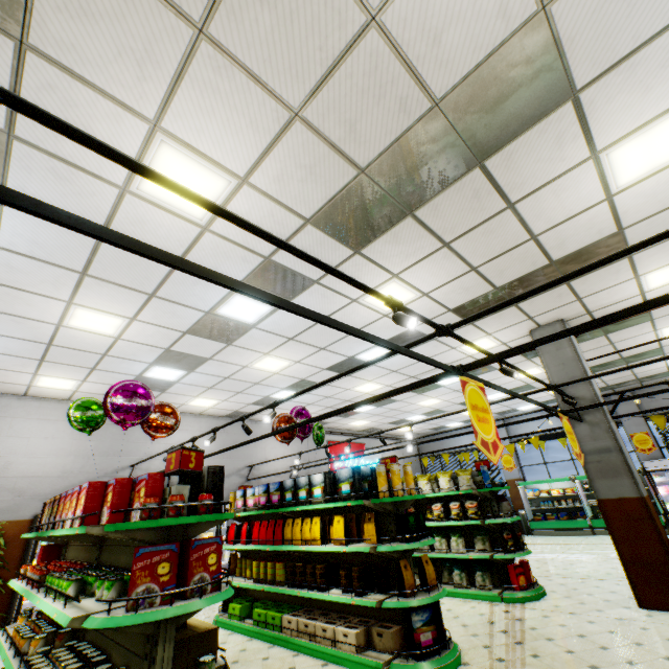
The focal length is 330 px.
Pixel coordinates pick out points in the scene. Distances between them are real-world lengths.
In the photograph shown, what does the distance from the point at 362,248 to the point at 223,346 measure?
3.81 m

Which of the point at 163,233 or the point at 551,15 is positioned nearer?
the point at 551,15

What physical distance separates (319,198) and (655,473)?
52.3ft

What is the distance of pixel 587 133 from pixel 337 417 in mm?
11679

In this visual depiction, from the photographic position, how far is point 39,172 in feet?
10.6

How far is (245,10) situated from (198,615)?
10159 mm

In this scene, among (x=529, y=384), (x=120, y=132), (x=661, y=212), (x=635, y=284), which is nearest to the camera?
(x=120, y=132)

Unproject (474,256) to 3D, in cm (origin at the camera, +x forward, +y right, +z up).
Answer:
(500, 208, 116)

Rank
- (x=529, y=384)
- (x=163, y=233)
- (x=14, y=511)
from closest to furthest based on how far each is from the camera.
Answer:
(x=163, y=233) < (x=14, y=511) < (x=529, y=384)

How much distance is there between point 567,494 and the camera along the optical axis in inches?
552

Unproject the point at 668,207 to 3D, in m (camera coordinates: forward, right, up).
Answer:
(4.43, 4.43, 1.68)

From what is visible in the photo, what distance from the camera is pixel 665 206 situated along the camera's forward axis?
14.5 ft

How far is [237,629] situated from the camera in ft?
19.9

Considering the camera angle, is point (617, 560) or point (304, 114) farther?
point (617, 560)

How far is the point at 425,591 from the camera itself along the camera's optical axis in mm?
4562

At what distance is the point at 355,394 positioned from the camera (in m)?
10.8

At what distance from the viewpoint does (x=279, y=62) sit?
261 cm

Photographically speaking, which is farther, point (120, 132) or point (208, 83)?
point (120, 132)

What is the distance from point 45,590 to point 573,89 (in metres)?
7.13

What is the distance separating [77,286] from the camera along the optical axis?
189 inches

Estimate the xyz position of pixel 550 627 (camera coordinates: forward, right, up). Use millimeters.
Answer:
(4953, 3196, -4342)

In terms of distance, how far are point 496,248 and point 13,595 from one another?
11.5 m

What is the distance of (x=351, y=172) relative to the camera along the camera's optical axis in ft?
11.6
